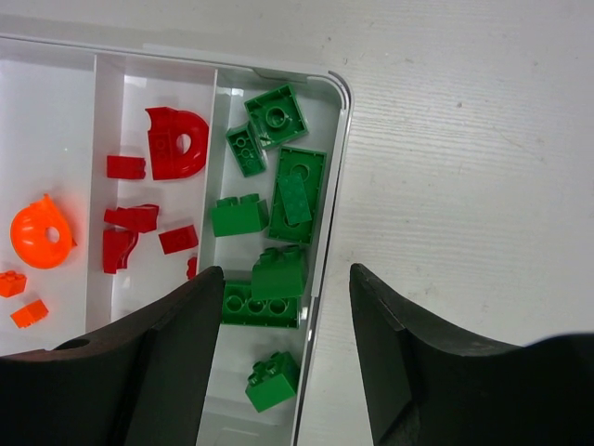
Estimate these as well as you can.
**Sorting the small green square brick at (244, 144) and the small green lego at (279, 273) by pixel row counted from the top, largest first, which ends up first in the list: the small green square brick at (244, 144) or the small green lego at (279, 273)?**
the small green lego

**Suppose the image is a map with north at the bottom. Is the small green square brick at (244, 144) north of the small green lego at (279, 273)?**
no

